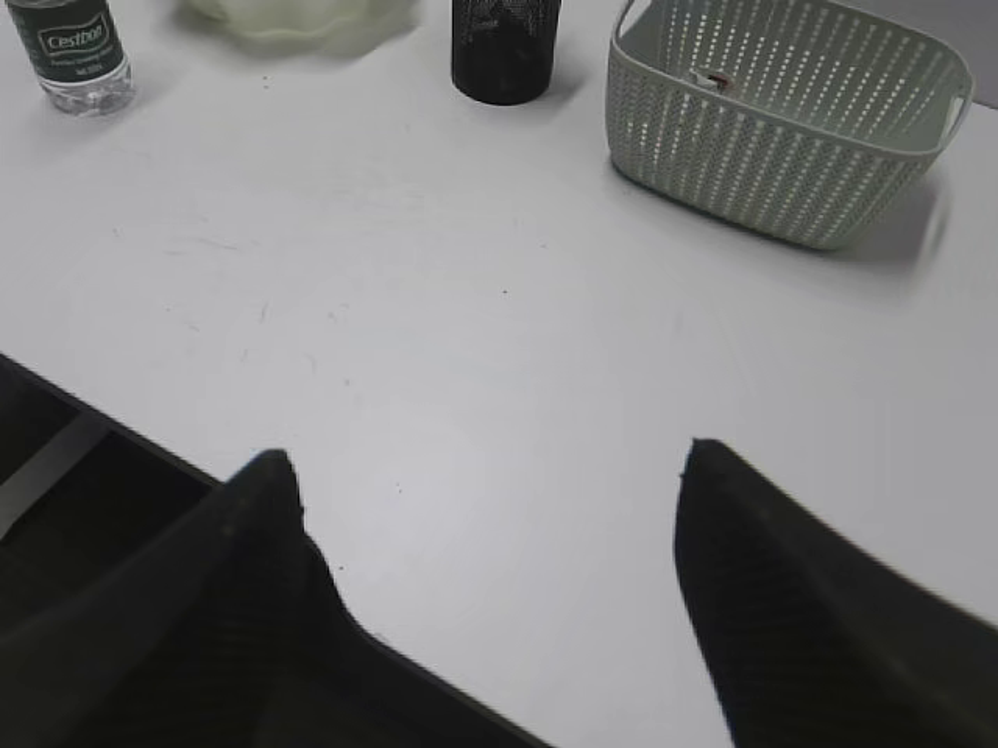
remaining stroke from the jaw tips to the basket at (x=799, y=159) ... 13.2 inches
L/R of the basket w.r.t. gripper ... right
